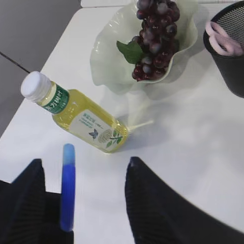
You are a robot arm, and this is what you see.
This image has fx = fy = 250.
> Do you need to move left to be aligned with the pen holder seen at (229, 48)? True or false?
False
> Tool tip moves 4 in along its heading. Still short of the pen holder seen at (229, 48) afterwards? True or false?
True
